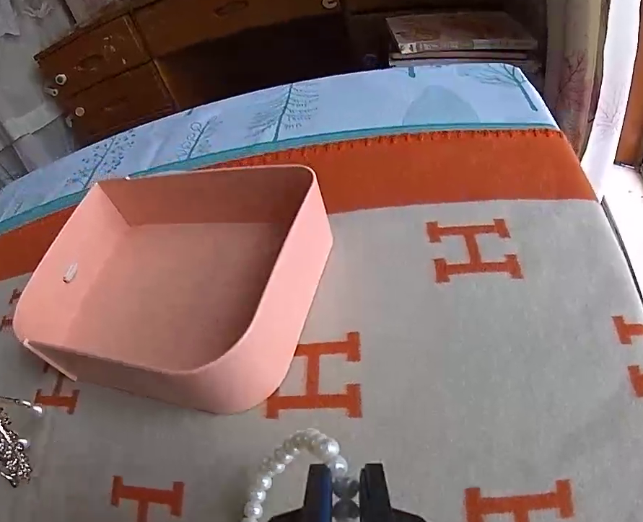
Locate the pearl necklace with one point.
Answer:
(253, 510)

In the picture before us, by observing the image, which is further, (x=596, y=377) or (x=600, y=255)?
(x=600, y=255)

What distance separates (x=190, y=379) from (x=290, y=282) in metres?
0.06

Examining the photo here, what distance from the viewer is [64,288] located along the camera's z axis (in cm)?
26.6

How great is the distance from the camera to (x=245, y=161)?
1.098 ft

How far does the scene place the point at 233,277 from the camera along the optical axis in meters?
0.26

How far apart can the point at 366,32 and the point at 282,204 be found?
840mm

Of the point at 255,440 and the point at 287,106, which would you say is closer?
the point at 255,440

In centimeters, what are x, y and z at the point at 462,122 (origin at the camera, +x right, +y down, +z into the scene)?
(10.4, -11.0, 31.5)

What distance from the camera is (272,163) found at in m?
0.33

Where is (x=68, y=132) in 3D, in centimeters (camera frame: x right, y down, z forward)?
(-81.1, -46.3, 123.1)

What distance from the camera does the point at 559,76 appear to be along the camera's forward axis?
539mm

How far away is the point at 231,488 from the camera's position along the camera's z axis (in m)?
0.17

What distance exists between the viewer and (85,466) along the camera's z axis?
0.20m

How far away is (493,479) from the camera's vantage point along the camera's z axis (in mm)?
151

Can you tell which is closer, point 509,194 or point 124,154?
point 509,194

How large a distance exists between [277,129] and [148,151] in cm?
13.9

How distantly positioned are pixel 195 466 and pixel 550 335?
180 mm
